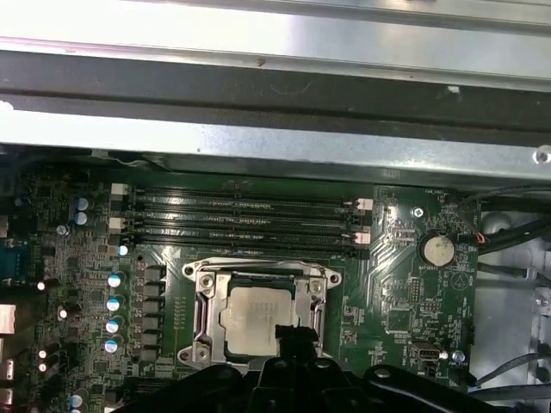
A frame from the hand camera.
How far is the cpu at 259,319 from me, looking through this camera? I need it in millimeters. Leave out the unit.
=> 216
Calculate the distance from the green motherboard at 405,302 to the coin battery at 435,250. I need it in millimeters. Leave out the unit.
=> 40
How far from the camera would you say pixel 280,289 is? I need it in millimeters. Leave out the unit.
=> 217
